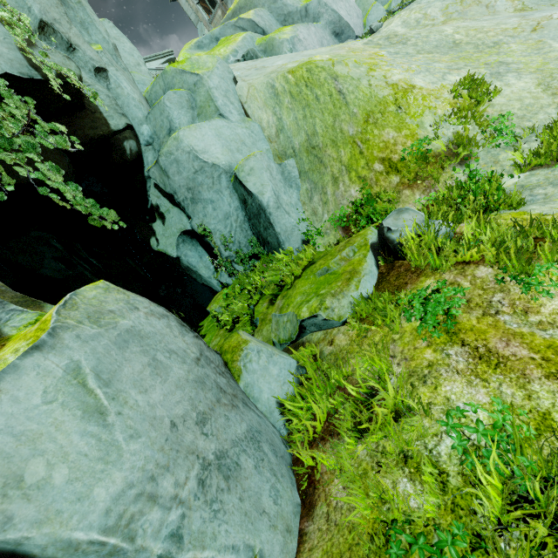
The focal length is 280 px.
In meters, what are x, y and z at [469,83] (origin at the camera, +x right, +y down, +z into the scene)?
(4.26, -4.38, 6.24)

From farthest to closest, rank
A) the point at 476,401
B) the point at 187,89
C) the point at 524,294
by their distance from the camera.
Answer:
the point at 187,89
the point at 524,294
the point at 476,401

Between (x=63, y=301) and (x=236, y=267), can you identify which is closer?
(x=63, y=301)

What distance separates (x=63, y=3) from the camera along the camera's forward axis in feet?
24.2

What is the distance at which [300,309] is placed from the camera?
4.40m

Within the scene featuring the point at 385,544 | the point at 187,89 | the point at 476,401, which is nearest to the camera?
the point at 385,544

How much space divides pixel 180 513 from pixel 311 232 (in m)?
6.86

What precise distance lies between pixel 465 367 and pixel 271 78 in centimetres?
854

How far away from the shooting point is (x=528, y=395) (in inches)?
84.7

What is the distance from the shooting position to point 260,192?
7227 millimetres

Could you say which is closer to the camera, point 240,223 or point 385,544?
point 385,544

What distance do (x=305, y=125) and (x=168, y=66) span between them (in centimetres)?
444

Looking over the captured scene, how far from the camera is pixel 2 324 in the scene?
207cm

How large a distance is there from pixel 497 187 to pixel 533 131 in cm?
258

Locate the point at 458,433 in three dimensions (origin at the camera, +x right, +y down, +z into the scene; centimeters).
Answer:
(130, 112, 202)

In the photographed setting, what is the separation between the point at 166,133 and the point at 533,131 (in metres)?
8.63

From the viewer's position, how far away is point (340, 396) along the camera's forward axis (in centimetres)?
276

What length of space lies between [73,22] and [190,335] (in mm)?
10153

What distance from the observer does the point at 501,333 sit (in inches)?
101

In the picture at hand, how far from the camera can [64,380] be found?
1506 mm

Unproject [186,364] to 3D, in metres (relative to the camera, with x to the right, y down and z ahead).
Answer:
(-0.76, 0.69, 2.27)

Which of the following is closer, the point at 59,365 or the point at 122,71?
the point at 59,365

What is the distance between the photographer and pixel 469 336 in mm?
2646
